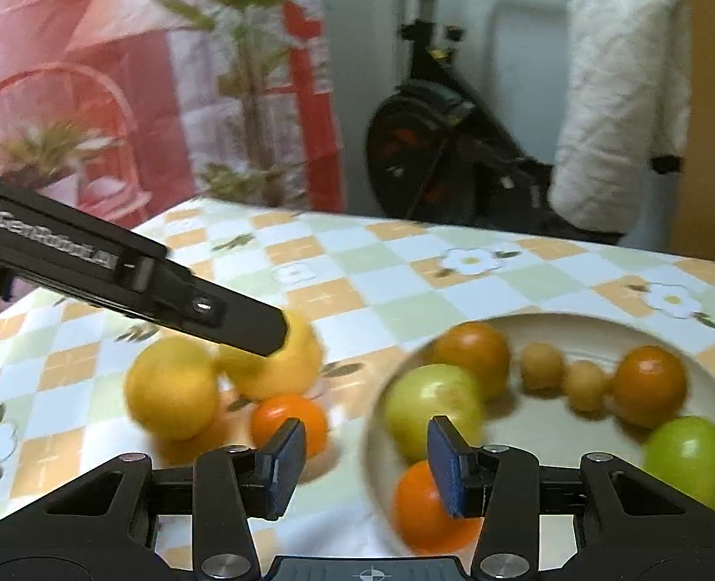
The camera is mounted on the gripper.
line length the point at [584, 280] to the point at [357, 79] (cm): 139.0
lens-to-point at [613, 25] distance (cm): 58.0
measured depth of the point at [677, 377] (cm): 19.2
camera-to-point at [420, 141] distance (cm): 128.0
